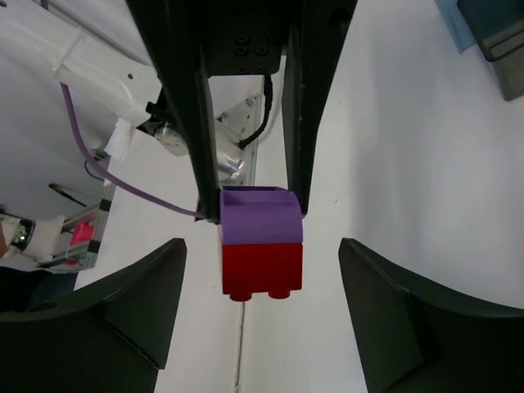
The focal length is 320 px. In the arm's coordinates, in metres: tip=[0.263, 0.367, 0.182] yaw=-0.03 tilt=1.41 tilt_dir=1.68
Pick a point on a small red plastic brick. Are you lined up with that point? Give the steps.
Small red plastic brick: at (254, 268)
Going straight down, the gripper lands at: (408, 306)
Gap right in the image ~ 0.011 m (measured in the arm's xy plane; from this camera angle, the point appears left of the landing spot)
Gap up in the image ~ -0.016 m (measured in the arm's xy plane; from this camera angle, the point appears above the landing spot)
Image right, in the arm's axes = (cos(yaw), sin(yaw)) = (cos(-0.03), sin(-0.03)) = (1.000, -0.030)
Image up, in the arm's axes = (-sin(yaw), cos(yaw)) = (0.030, 1.000)
Move = gap right * image right + gap up * image up = 0.011 * (1.000, -0.030) + (-0.016) * (0.030, 1.000) = (0.011, -0.016) m
Target = tip + move = (0.263, 0.367) + (0.011, -0.016) = (0.274, 0.351) m
Distance to move = sqrt(0.011**2 + (-0.016)**2) = 0.019 m
Lined up (within 0.02 m)? 0.019 < 0.02, so yes
